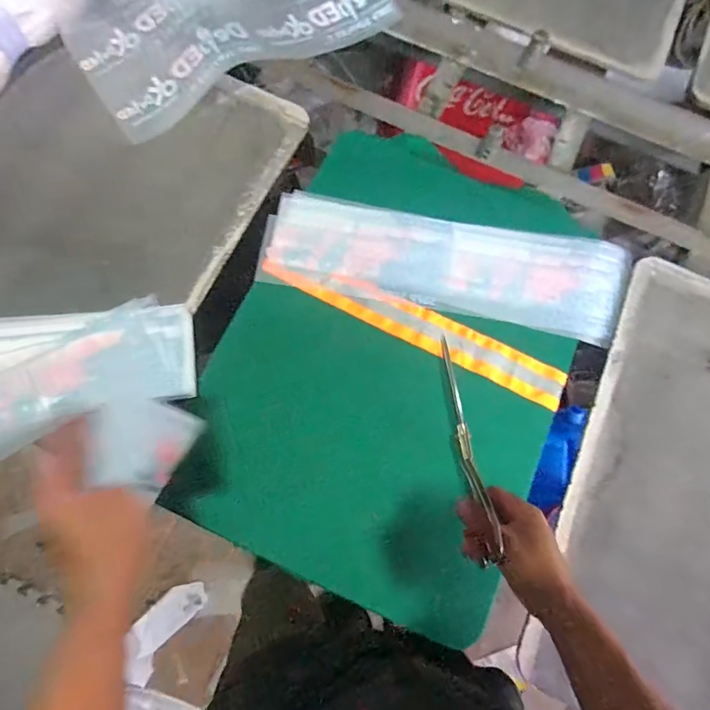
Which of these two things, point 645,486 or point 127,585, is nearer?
point 127,585

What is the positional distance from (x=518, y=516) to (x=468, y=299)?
0.285 metres

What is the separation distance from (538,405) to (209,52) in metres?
0.653

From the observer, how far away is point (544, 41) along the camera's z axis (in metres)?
0.694

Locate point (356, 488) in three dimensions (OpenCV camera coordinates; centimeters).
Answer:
(0.1, 16.3, 56.1)

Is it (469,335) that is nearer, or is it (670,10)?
(469,335)

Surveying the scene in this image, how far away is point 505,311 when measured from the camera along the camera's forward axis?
0.607m

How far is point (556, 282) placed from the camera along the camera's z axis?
0.617 m

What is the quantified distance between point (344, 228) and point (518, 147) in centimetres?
84.5

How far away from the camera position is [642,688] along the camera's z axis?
13.60 inches

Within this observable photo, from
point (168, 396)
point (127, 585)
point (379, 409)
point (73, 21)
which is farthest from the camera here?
point (73, 21)

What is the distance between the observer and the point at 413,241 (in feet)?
2.018

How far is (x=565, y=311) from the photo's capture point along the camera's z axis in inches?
23.97

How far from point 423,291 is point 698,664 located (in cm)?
50.7

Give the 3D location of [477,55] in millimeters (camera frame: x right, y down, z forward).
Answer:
(198, -485, 743)

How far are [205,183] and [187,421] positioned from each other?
33.8 cm

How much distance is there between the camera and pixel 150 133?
0.645 meters

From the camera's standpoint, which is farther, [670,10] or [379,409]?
[670,10]

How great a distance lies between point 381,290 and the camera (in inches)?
23.35

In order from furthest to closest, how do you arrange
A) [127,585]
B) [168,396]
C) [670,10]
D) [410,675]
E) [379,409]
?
[670,10] → [379,409] → [168,396] → [410,675] → [127,585]

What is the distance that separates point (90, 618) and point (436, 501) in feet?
1.179

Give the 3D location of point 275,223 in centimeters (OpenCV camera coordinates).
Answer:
(-10.5, -17.3, 60.6)

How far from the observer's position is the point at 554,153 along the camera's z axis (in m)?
0.719
